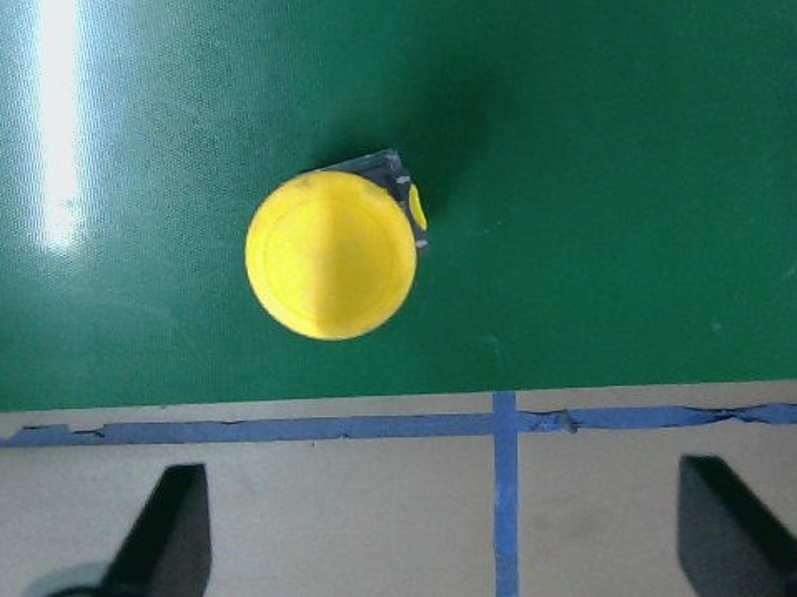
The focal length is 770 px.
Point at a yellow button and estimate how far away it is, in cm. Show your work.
Location: (331, 256)
Endpoints: (270, 195), (390, 315)
Size in the image = √((390 − 270)² + (315 − 195)²) = 170 px
Physical size ≈ 4.1 cm
Distance from the camera = focal length × physical size ÷ size in the image = 770 × 4.1 ÷ 170 = 18.6 cm
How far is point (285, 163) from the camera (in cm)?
24.3
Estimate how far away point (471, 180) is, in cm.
24.1
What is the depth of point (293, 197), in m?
0.18
